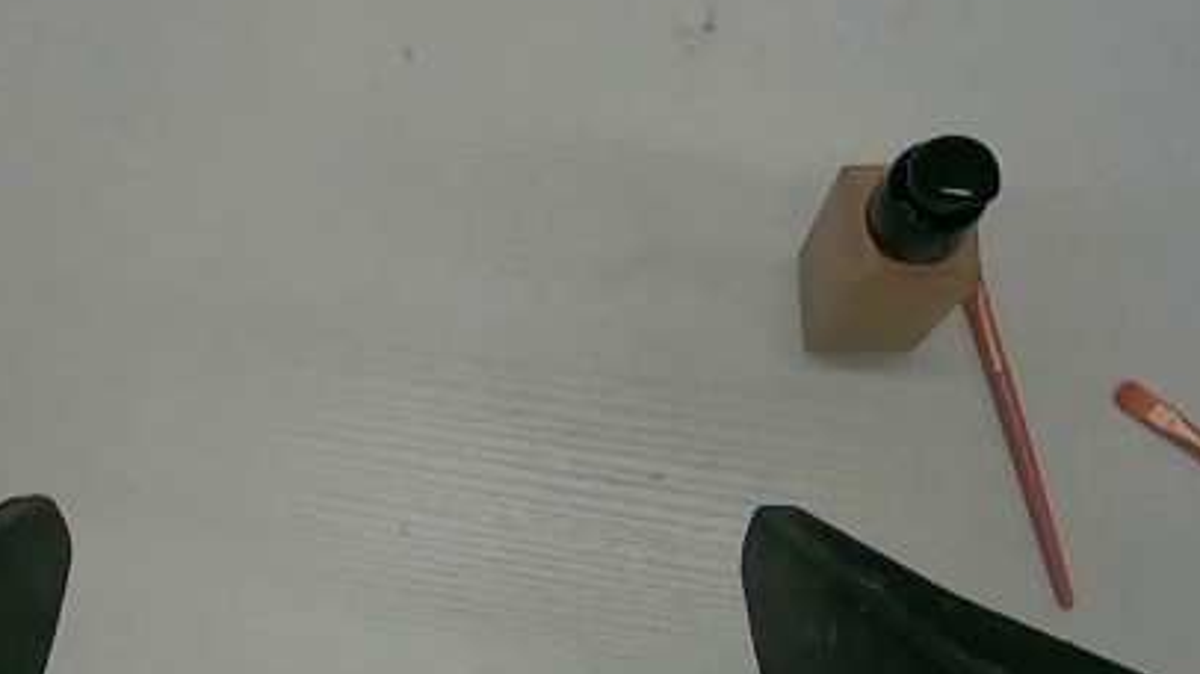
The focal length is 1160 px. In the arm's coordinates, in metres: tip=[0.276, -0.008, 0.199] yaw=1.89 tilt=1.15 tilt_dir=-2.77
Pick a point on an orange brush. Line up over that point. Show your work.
Orange brush: at (1139, 403)
Going straight down, the gripper lands at: (495, 627)
Error right in the image: about 0.180 m
Error up in the image: about 0.061 m
Image right, in the arm's axes = (cos(yaw), sin(yaw)) = (cos(1.89), sin(1.89)) = (-0.314, 0.949)
Image up, in the arm's axes = (-sin(yaw), cos(yaw)) = (-0.949, -0.314)
Move = error right * image right + error up * image up = 0.180 * (-0.314, 0.949) + 0.061 * (-0.949, -0.314) = (-0.114, 0.152) m
Goal = tip + move = (0.276, -0.008) + (-0.114, 0.152) = (0.162, 0.144) m
Length of the move = sqrt((-0.114)^2 + 0.152^2) = 0.190 m
Lined up before moving (within 0.02 m)? 0.190 >= 0.02, so no
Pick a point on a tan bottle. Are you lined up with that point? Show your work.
Tan bottle: at (888, 258)
Going straight down, the gripper lands at: (495, 627)
Error right in the image: about 0.097 m
Error up in the image: about 0.080 m
Image right, in the arm's axes = (cos(yaw), sin(yaw)) = (cos(1.89), sin(1.89)) = (-0.314, 0.949)
Image up, in the arm's axes = (-sin(yaw), cos(yaw)) = (-0.949, -0.314)
Move = error right * image right + error up * image up = 0.097 * (-0.314, 0.949) + 0.080 * (-0.949, -0.314) = (-0.106, 0.067) m
Goal = tip + move = (0.276, -0.008) + (-0.106, 0.067) = (0.170, 0.059) m
Length of the move = sqrt((-0.106)^2 + 0.067^2) = 0.125 m
Lined up (within 0.02 m)? 0.125 >= 0.02, so no
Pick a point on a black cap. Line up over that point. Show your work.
Black cap: at (941, 184)
Going straight down, the gripper lands at: (495, 627)
Error right in the image: about 0.102 m
Error up in the image: about 0.085 m
Image right, in the arm's axes = (cos(yaw), sin(yaw)) = (cos(1.89), sin(1.89)) = (-0.314, 0.949)
Image up, in the arm's axes = (-sin(yaw), cos(yaw)) = (-0.949, -0.314)
Move = error right * image right + error up * image up = 0.102 * (-0.314, 0.949) + 0.085 * (-0.949, -0.314) = (-0.113, 0.070) m
Goal = tip + move = (0.276, -0.008) + (-0.113, 0.070) = (0.163, 0.062) m
Length of the move = sqrt((-0.113)^2 + 0.070^2) = 0.133 m
Lined up before moving (within 0.02 m)? 0.133 >= 0.02, so no
